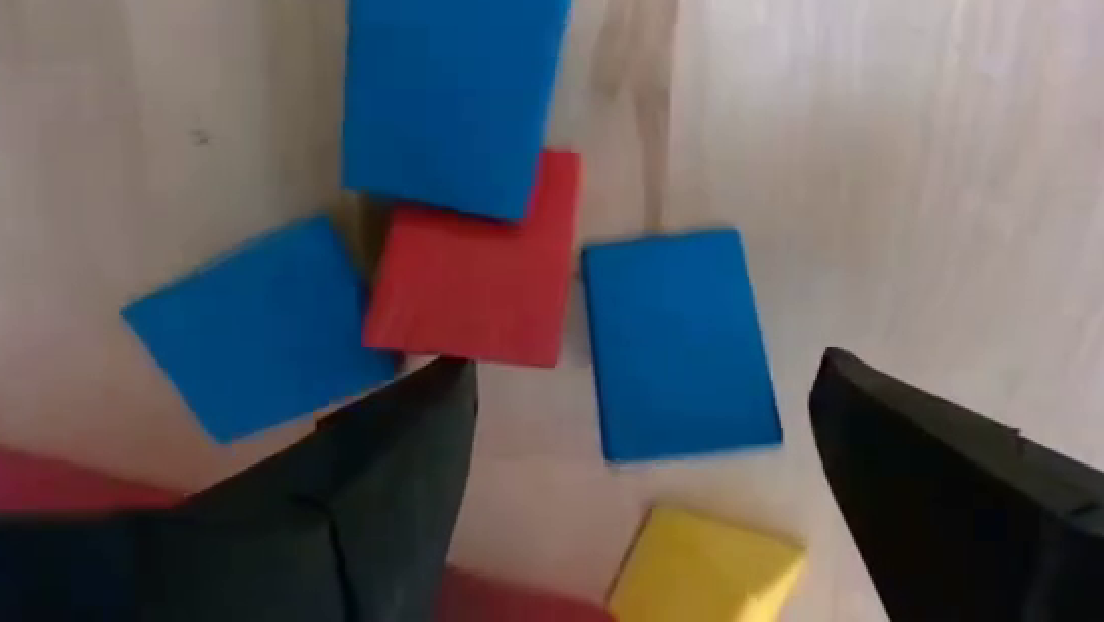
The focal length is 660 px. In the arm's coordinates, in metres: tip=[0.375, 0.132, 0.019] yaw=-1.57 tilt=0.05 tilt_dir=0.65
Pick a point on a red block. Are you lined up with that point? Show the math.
Red block: pixel (479, 279)
Going straight down, the gripper lands at: (649, 371)
Offset right in the picture ~ -0.028 m
Offset up in the picture ~ 0.017 m
Picture right, in the arm's axes = (cos(yaw), sin(yaw)) = (cos(-1.57), sin(-1.57)) = (0.001, -1.000)
Picture up, in the arm's axes = (-sin(yaw), cos(yaw)) = (1.000, 0.001)
Move = offset right * picture right + offset up * picture up = -0.028 * (0.001, -1.000) + 0.017 * (1.000, 0.001) = (0.017, 0.028) m
Target = tip + move = (0.375, 0.132) + (0.017, 0.028) = (0.392, 0.160) m
Length of the move = sqrt(0.017**2 + 0.028**2) = 0.033 m
Lined up (within 0.02 m)? 0.033 >= 0.02, so no
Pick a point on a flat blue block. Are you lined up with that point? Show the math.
Flat blue block: pixel (679, 344)
Going straight down, the gripper lands at: (649, 371)
Offset right in the picture ~ 0.005 m
Offset up in the picture ~ 0.003 m
Picture right, in the arm's axes = (cos(yaw), sin(yaw)) = (cos(-1.57), sin(-1.57)) = (0.001, -1.000)
Picture up, in the arm's axes = (-sin(yaw), cos(yaw)) = (1.000, 0.001)
Move = offset right * picture right + offset up * picture up = 0.005 * (0.001, -1.000) + 0.003 * (1.000, 0.001) = (0.003, -0.005) m
Target = tip + move = (0.375, 0.132) + (0.003, -0.005) = (0.378, 0.127) m
Length of the move = sqrt(0.003**2 + (-0.005)**2) = 0.006 m
Lined up (within 0.02 m)? 0.006 < 0.02, so yes
